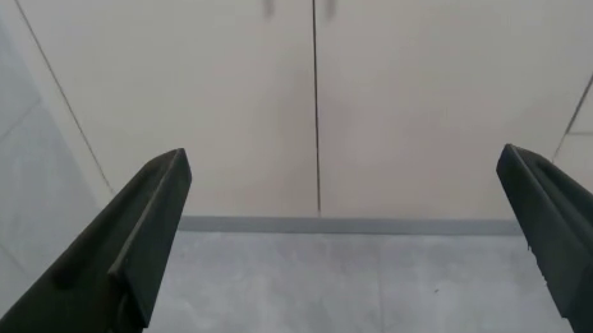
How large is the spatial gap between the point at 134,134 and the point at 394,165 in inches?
15.69

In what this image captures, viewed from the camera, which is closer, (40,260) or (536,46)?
(536,46)

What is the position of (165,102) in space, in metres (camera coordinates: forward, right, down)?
(0.600, -0.185, -0.090)

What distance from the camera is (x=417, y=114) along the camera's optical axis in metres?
0.583

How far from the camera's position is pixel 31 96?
0.599 meters

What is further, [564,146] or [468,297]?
[468,297]

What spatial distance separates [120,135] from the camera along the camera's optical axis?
64.7 cm

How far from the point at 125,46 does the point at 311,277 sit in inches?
21.09

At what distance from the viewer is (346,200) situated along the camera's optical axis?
69.5 cm

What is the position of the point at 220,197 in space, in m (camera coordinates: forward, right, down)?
(0.760, -0.137, 0.056)

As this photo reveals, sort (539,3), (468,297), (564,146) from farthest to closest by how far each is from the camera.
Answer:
(468,297) > (564,146) > (539,3)

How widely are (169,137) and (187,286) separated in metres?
0.348

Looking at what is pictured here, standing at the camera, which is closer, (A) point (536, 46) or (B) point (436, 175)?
(A) point (536, 46)

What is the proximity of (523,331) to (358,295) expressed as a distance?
0.302 meters

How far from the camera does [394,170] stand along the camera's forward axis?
2.120ft

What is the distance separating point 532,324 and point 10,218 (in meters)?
0.853

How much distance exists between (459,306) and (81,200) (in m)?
0.704

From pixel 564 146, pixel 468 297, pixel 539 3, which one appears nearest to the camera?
pixel 539 3

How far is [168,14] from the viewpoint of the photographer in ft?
1.714

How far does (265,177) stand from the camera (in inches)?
27.29

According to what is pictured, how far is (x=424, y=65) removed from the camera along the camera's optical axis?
0.538 m

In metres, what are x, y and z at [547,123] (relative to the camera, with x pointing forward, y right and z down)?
(0.576, 0.357, -0.062)

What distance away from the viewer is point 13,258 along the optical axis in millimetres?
581
